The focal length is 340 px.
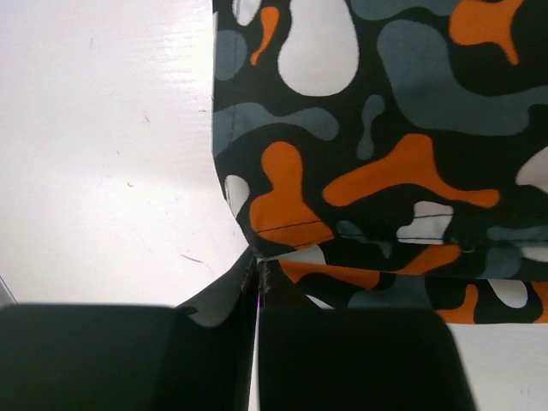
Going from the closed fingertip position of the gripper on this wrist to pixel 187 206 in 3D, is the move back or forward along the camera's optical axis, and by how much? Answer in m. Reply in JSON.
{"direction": "forward", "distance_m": 0.034}

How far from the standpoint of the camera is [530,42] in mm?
109

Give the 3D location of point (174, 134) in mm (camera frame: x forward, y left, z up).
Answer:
(165, 50, 36)

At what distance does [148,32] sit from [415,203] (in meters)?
0.139

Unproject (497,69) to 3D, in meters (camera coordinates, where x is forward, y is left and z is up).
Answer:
(0.114, -0.079, 0.048)

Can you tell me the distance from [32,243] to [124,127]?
13.0 centimetres

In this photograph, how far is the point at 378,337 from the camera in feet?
0.099

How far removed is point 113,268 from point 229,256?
0.291 feet

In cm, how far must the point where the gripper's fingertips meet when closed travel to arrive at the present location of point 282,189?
2.6

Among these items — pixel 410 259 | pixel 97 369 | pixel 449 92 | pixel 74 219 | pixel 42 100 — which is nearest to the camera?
pixel 97 369

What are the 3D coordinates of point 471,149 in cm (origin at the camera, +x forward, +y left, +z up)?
(12.7, -7.7, 2.2)

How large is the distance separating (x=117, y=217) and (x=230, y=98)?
0.110 m

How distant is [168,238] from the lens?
0.197 m

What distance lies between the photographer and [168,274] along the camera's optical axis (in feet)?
0.692

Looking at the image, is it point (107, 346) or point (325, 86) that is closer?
point (107, 346)

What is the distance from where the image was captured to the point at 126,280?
223 millimetres

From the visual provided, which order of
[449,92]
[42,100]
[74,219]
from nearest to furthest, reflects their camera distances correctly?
[449,92], [42,100], [74,219]

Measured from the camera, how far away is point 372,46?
120mm

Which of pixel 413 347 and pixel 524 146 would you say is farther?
pixel 524 146

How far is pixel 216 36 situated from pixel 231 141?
43mm

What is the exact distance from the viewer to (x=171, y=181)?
0.178 metres

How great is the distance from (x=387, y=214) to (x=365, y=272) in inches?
1.15

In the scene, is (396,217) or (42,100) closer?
(396,217)

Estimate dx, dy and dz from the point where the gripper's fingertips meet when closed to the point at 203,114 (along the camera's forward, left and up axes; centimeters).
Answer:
(0.7, 2.8, 6.0)

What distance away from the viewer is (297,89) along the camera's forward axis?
13.2 cm

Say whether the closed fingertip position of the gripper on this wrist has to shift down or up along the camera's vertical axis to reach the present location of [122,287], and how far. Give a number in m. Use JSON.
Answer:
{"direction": "down", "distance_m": 0.040}

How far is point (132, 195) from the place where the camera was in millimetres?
188
